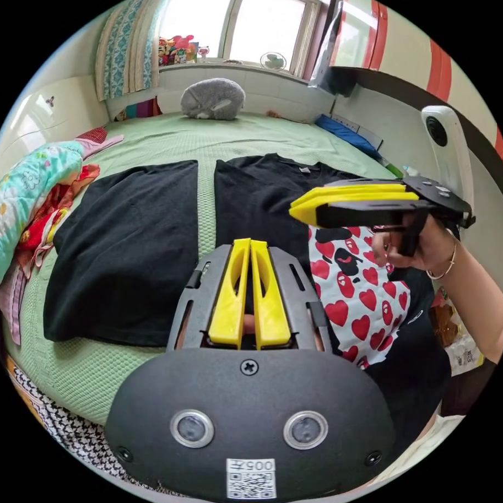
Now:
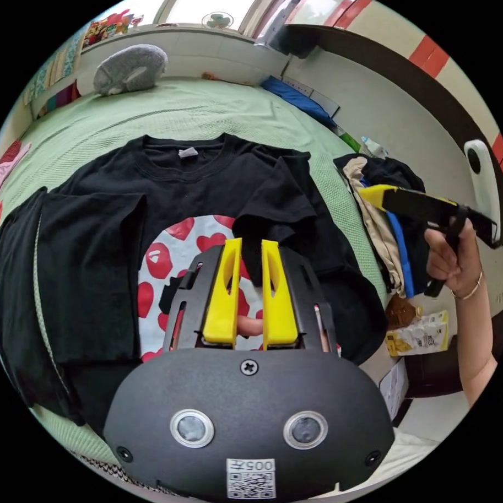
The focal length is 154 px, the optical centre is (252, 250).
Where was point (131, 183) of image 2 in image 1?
[279, 177]
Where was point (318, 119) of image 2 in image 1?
[365, 152]
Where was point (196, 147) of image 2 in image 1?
[307, 168]
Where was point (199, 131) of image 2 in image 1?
[302, 158]
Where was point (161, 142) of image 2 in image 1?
[287, 160]
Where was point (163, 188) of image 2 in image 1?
[300, 185]
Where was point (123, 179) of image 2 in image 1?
[273, 174]
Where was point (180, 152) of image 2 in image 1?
[300, 168]
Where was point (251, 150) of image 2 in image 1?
[337, 174]
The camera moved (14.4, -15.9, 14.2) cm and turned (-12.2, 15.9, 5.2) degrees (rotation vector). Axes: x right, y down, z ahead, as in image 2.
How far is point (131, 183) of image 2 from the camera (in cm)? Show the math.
Same point in image 1: (279, 177)
Lens distortion: too large to triangulate
Depth ≈ 18.6 cm
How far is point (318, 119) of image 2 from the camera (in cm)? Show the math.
Same point in image 1: (365, 152)
Lens distortion: too large to triangulate
Depth ≈ 78.9 cm
